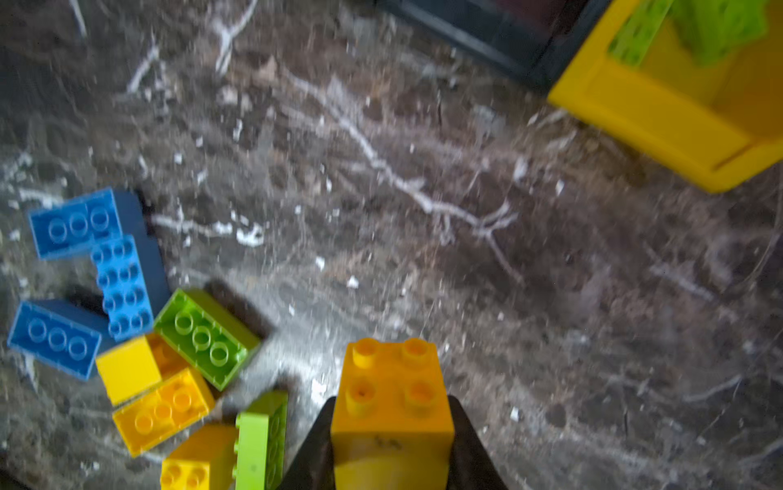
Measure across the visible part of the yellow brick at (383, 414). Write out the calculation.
Actual span ≈ 3.2 cm
Endpoints: (333, 414), (450, 414)
Span in the image = 450 - 333 = 117 px
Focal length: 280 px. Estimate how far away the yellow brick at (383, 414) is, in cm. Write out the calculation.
Distance = focal length × actual span / span in the image = 280 × 3.2 / 117 = 7.7 cm
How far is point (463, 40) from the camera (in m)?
0.171
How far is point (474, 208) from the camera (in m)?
0.202
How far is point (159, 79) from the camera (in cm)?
21.1
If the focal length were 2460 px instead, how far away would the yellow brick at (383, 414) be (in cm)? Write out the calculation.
Distance = focal length × actual span / span in the image = 2460 × 3.2 / 117 = 67.3 cm
